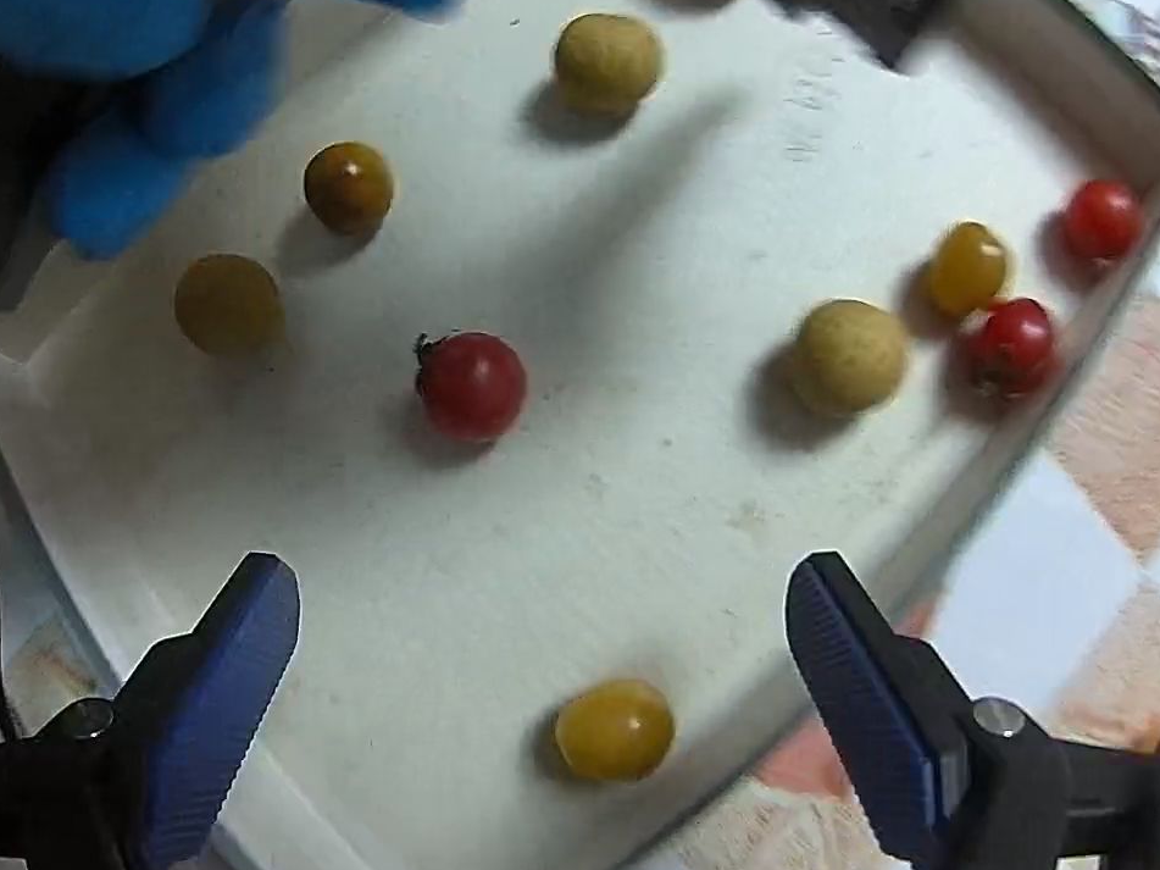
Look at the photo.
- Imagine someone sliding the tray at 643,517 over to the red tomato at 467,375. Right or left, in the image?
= left
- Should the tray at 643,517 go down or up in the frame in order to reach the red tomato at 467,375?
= up
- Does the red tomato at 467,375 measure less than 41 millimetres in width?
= yes
